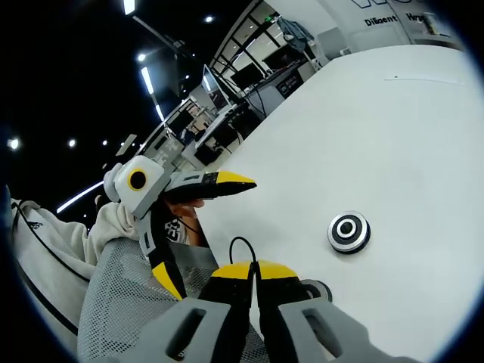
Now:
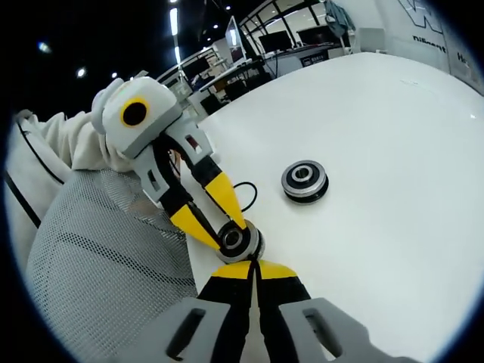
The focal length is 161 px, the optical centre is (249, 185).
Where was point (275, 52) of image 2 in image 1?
[250, 87]
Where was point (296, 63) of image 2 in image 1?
[273, 92]
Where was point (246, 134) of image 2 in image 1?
[265, 192]
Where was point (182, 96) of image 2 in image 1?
[175, 152]
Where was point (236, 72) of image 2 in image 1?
[225, 121]
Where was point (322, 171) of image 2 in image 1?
[362, 218]
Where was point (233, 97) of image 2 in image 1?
[225, 143]
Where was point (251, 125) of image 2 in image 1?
[266, 179]
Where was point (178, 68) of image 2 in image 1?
[164, 126]
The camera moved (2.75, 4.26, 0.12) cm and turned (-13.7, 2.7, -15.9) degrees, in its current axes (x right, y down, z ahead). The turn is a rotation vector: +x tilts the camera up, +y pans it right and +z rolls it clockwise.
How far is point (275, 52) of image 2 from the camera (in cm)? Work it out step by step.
In image 1: (250, 87)
Lens distortion: too large to triangulate
Depth by eye ≈ 181.7 cm
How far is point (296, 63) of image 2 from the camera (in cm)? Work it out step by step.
In image 1: (273, 92)
Lens distortion: too large to triangulate
Depth by eye ≈ 148.7 cm
